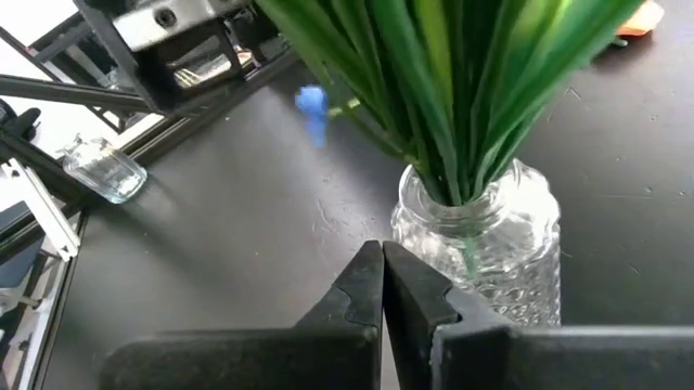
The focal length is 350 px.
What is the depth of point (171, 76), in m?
0.13
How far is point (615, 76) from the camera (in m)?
0.27
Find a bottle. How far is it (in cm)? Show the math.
Pixel: (98, 164)
Edges: (89, 188), (115, 149)
Apparent span = sqrt((115 - 89)**2 + (188 - 149)**2) = 47 px
True span ~ 6.0 cm
Distance from the camera = focal length * true span / apparent span = 350 * 6.0 / 47 = 44.7 cm
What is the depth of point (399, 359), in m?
0.08
